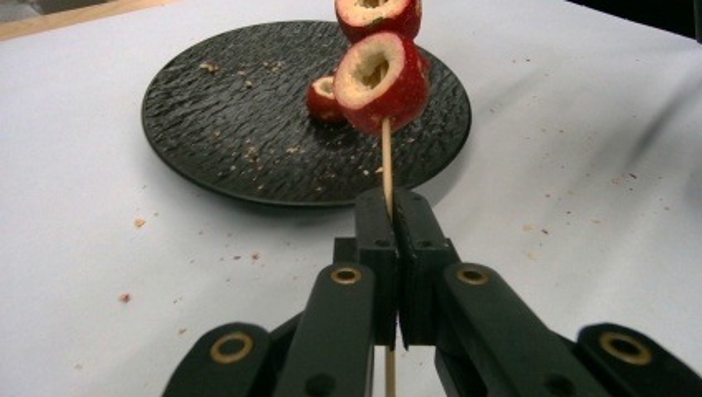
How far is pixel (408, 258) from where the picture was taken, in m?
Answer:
The z-distance from the camera to pixel (408, 258) is 0.079 m.
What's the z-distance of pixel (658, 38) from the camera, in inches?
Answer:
Looking through the camera, pixel (658, 38) is about 14.8 in away.
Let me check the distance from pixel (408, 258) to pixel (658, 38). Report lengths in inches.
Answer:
Pixel (408, 258) and pixel (658, 38) sit about 18.4 in from each other.
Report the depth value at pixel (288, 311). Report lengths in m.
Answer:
The depth of pixel (288, 311) is 0.159 m.
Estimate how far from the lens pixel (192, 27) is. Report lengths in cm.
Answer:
Looking through the camera, pixel (192, 27) is about 33.3 cm away.
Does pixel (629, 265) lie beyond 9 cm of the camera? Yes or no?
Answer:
yes
